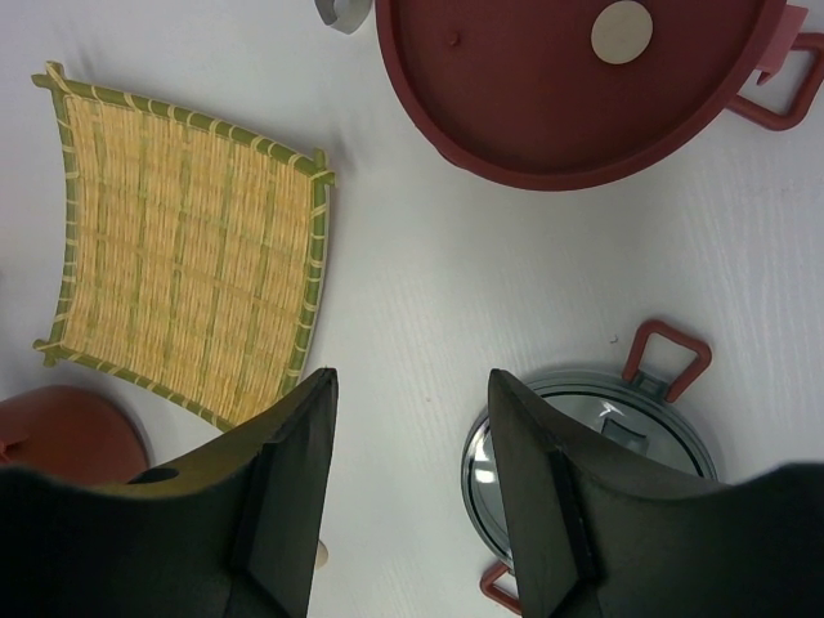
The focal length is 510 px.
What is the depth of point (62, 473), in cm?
35.2
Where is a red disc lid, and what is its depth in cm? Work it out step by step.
Pixel: (505, 84)
Opposite edges: (398, 95), (733, 95)
Size in the image = 733 - 398 = 335 px
Actual size ≈ 12.4 cm
Distance from the camera = focal length · actual size / size in the image = 510 · 12.4 / 335 = 18.9 cm
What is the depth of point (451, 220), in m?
0.287
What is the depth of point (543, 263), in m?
0.276
